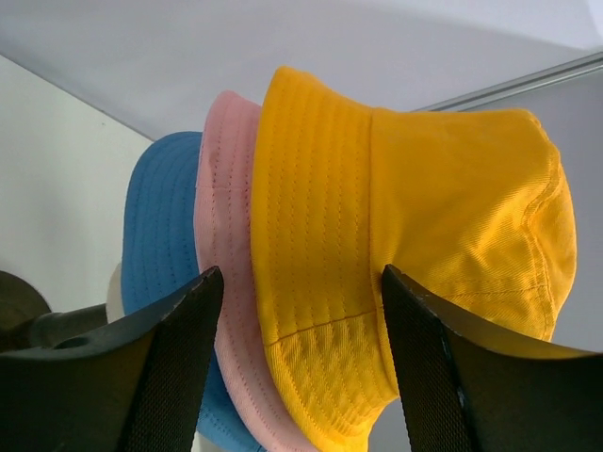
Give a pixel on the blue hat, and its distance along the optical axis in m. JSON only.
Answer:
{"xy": [160, 217], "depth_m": 0.180}

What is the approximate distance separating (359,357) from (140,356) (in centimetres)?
10.4

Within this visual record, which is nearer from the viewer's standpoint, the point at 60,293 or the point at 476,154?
the point at 476,154

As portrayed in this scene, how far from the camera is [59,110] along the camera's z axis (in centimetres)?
50.3

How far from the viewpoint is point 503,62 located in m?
0.748

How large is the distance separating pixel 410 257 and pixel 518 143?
7.7 centimetres

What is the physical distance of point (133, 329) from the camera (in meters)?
0.085

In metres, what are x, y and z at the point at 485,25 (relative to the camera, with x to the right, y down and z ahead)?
(0.311, -0.350, 0.627)

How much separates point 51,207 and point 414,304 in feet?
1.611

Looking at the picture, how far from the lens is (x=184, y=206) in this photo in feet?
0.580

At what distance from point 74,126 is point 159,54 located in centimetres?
16.0

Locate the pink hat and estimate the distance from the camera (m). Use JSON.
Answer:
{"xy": [226, 207], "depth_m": 0.153}

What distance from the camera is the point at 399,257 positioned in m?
0.152

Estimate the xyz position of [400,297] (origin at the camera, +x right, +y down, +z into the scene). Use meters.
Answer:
(0.031, 0.022, 0.119)

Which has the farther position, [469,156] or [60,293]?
[60,293]

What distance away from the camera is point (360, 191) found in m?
0.158

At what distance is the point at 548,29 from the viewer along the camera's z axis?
674 millimetres

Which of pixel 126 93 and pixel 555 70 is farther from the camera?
pixel 555 70

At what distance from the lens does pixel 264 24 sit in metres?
0.517
